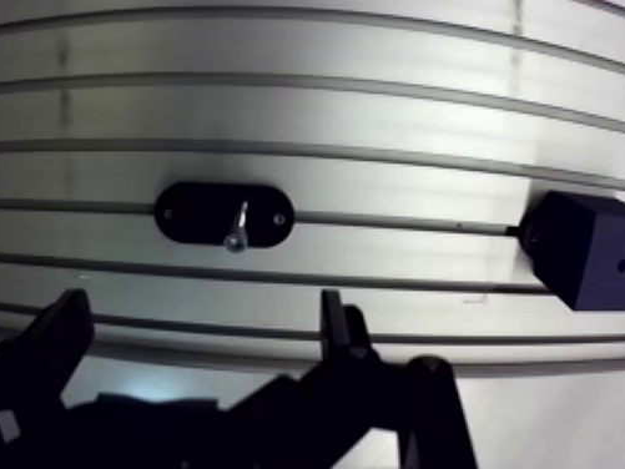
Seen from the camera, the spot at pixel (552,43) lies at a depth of 31.9 centimeters.
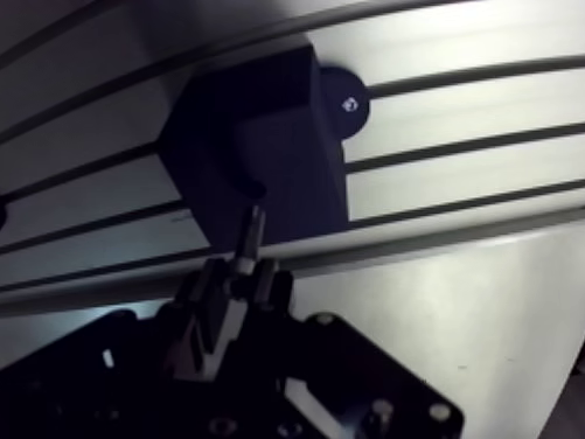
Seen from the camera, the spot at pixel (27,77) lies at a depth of 24.4 centimeters.
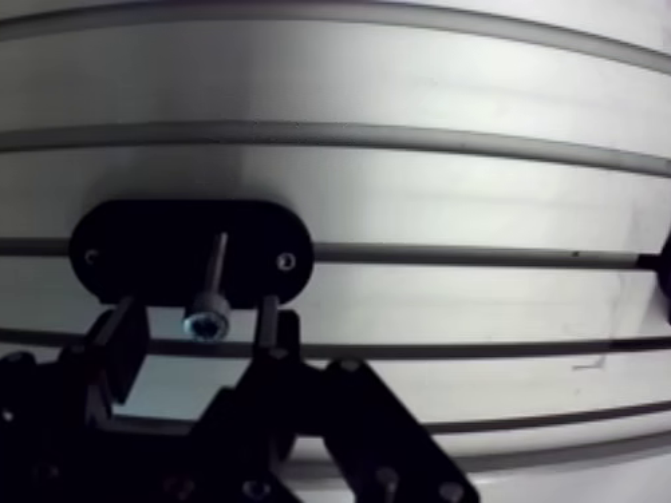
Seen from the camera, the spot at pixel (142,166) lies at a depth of 19.7 centimeters.
